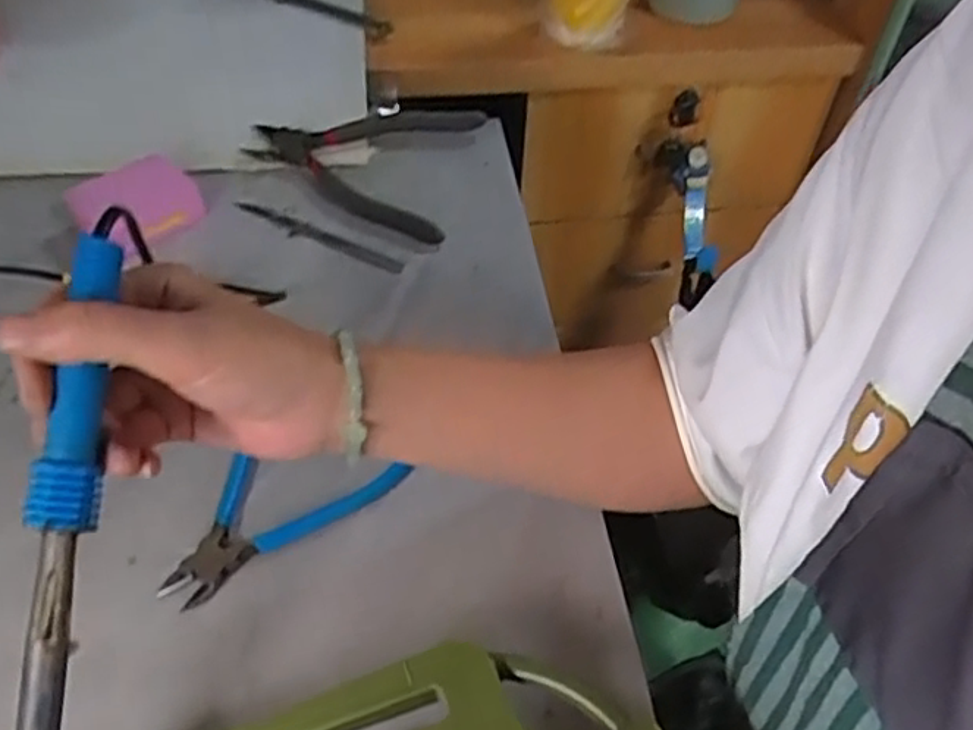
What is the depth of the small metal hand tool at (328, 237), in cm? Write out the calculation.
Edges: (237, 206), (404, 268)
Actual size across the line of sight ≈ 12.5 cm
Size in the image = √((404 − 237)² + (268 − 206)²) = 178 px
Focal length ≈ 850 px
Depth = focal length × actual size ÷ size in the image = 850 × 12.5 ÷ 178 = 59.7 cm
